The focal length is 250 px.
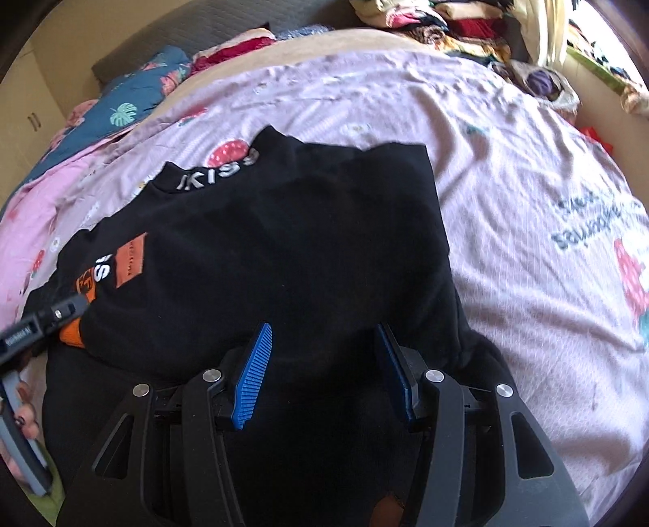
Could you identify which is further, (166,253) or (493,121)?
(493,121)

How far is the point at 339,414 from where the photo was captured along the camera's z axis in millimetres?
100

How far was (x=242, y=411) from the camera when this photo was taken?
68mm

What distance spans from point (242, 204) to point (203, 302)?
8.1 centimetres

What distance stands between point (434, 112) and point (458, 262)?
20.7cm

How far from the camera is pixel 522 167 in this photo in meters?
0.17

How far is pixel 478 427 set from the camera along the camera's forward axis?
6.1 cm

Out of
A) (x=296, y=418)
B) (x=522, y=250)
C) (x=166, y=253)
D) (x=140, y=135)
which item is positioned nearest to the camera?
(x=296, y=418)

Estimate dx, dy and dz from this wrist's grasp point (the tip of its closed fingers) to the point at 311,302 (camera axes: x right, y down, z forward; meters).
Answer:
(-0.007, -0.017, 0.003)

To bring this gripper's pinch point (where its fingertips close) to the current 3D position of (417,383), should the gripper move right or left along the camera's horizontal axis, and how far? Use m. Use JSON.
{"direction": "right", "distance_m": 0.031}

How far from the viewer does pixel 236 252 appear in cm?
16.0

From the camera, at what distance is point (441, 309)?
0.367 ft

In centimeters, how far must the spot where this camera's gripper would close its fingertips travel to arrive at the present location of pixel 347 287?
2.8

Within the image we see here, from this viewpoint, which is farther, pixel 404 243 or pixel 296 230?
pixel 296 230

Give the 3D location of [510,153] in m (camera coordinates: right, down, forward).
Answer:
(0.191, -0.114, 0.180)

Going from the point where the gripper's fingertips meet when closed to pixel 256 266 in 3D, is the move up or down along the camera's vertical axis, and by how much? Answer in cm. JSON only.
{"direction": "up", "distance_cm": 3.6}

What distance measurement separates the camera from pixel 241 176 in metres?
0.20

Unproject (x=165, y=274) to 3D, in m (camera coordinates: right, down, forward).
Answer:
(-0.118, 0.006, 0.160)

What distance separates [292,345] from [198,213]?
13.8cm

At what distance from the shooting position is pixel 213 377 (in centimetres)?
7.4

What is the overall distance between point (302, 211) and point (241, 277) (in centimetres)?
6.0

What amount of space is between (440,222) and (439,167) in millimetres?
79

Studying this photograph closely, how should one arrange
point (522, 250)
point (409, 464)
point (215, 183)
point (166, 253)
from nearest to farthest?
point (409, 464)
point (522, 250)
point (166, 253)
point (215, 183)

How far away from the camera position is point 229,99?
14.77 inches

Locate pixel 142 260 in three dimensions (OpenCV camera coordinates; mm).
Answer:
(-149, -4, 168)

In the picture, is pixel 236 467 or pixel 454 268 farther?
pixel 454 268

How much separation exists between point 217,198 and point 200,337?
11.9 centimetres
